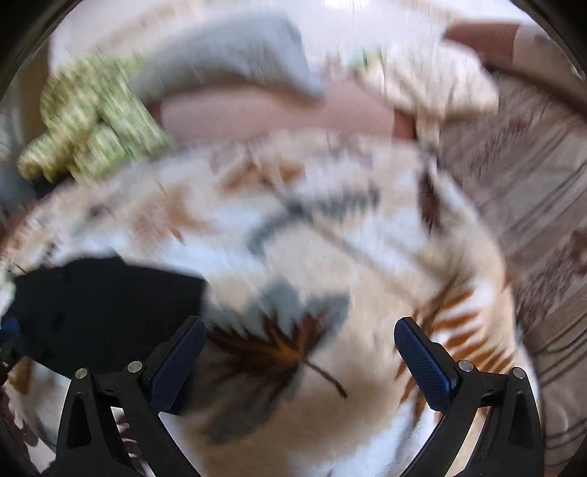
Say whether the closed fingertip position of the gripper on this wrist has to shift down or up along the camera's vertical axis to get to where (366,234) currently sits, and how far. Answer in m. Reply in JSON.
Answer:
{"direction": "up", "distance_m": 0.058}

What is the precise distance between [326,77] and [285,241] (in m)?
0.466

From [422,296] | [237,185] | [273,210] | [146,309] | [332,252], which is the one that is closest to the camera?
[146,309]

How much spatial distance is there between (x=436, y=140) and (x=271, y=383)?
22.35 inches

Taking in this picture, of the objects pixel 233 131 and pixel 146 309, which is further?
pixel 233 131

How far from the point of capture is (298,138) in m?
0.462

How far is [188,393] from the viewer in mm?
130

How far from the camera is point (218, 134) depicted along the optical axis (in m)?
0.498

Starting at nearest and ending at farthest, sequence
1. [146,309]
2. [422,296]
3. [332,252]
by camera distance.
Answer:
[146,309] < [422,296] < [332,252]

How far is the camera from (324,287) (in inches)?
7.97

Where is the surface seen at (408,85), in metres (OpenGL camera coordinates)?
(0.261, 0.401, -0.385)

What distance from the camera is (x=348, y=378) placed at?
144mm

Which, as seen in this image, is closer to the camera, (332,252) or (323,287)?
(323,287)

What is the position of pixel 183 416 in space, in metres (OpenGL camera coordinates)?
(-0.083, -0.119, -0.116)

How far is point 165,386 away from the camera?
6.2 centimetres

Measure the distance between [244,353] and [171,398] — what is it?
0.322ft

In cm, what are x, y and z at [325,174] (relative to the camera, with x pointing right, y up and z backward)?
(4.2, 12.3, -33.9)

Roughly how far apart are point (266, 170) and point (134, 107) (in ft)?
1.525

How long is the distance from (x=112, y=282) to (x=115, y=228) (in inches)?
5.74

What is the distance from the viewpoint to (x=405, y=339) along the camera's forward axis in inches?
3.64

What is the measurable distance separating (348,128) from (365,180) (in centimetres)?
24.9

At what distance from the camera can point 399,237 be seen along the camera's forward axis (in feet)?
0.777

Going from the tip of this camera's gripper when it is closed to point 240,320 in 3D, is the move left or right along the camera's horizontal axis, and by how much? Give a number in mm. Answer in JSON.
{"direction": "left", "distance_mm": 51}

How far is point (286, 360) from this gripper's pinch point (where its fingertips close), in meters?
0.053

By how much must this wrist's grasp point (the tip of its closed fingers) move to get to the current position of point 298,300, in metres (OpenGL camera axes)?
(-0.001, -0.005, -0.064)

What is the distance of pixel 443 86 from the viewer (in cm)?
32.7
